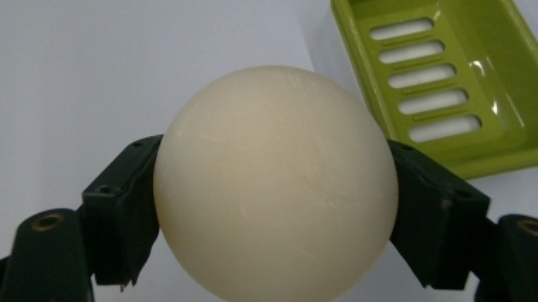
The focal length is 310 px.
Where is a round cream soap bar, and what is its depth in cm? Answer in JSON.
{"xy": [276, 185], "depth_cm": 7.0}
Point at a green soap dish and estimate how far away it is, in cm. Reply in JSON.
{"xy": [440, 41], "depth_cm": 19.3}
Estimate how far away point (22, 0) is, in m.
0.238
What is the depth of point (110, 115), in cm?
20.3
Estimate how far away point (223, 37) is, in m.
0.216
